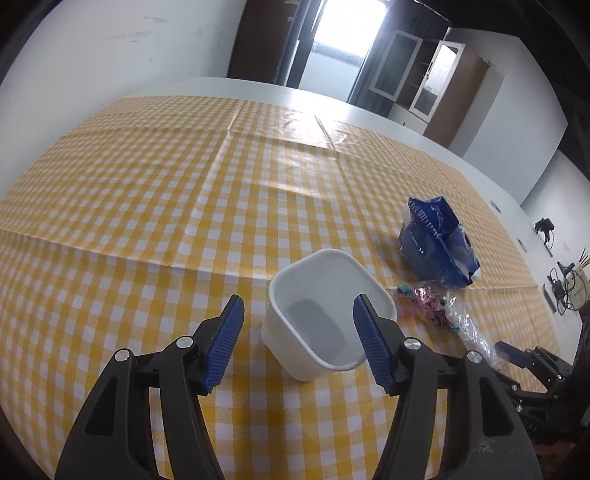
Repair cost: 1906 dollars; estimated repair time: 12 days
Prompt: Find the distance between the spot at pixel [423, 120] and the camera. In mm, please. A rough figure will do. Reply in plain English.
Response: Roughly 1860 mm.

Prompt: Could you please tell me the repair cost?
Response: The repair cost is 1906 dollars.

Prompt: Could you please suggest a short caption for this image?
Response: Robot gripper reaching towards a white container

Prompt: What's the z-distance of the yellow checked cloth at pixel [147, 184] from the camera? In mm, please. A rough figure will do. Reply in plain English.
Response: Around 208 mm.

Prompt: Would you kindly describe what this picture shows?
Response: A black gripper with blue-padded fingers is positioned near a white plastic container on a table with a yellow and white checked cloth, with a blue package and a clear plastic bag nearby.

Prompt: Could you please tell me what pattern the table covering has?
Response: The table covering has a yellow and white checked pattern.

